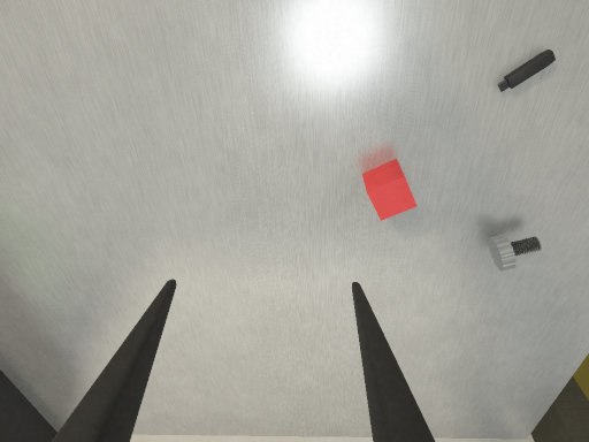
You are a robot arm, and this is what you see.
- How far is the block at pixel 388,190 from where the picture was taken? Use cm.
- 32.3 cm
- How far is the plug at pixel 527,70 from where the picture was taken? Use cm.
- 28.6 cm
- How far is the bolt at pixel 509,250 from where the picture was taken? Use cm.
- 36.3 cm
